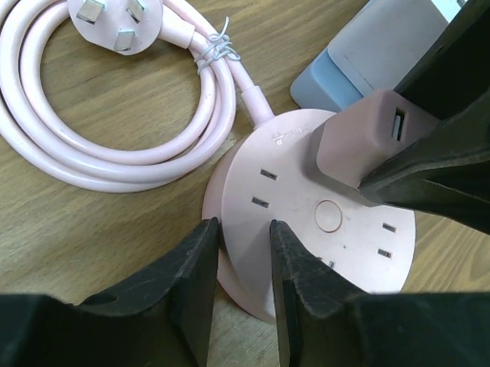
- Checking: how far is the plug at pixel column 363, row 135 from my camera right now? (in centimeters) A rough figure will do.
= 13
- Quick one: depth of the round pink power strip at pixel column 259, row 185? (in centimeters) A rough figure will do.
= 16
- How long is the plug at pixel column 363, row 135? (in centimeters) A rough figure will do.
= 4
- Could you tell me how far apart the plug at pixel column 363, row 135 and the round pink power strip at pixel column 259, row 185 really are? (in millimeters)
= 50
